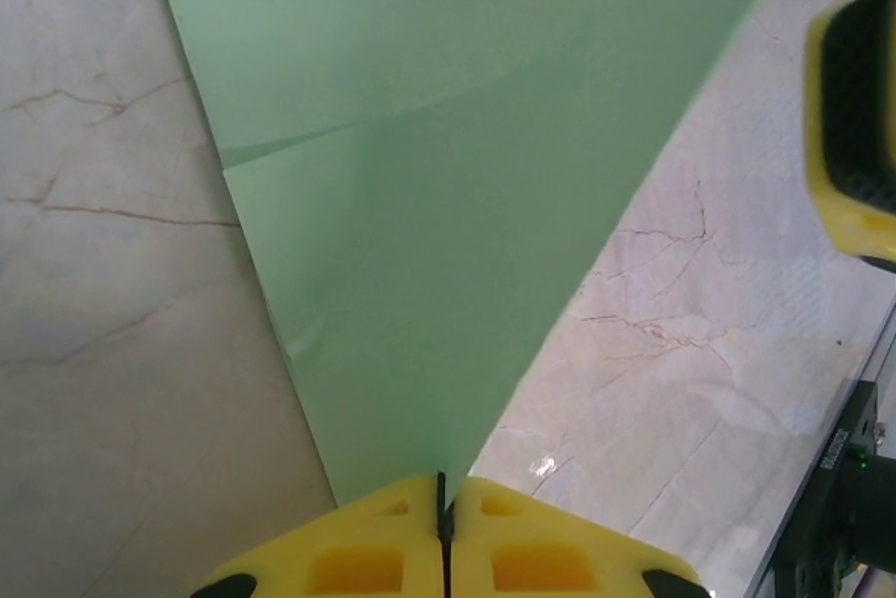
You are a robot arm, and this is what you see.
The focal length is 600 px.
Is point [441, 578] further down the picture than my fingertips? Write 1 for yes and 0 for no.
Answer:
1
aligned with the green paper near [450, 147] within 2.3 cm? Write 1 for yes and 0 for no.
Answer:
0
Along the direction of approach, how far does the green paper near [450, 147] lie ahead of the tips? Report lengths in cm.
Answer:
4.4
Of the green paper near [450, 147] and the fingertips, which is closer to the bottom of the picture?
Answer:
the fingertips
